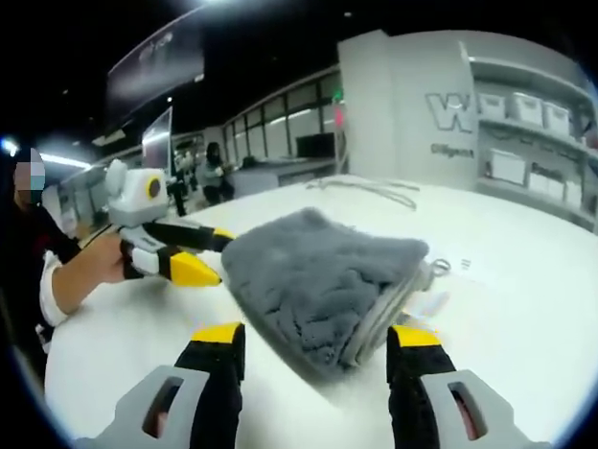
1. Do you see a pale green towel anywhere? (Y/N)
N.
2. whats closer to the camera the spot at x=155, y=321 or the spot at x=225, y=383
spot at x=225, y=383
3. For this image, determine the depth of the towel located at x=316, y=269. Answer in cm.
15.2
